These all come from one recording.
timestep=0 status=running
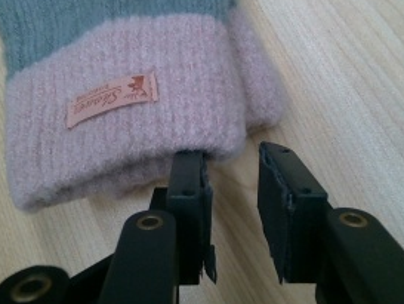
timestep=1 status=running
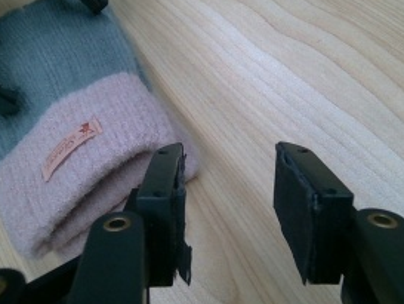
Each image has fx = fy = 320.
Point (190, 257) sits 0.15 m from the camera.
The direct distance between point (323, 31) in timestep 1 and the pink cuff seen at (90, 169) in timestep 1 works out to 0.14 m.
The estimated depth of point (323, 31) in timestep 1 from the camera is 0.18 m.
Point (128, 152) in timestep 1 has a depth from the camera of 0.14 m.
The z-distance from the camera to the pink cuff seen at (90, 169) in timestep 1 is 0.13 m.
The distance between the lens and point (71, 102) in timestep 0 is 0.12 m.
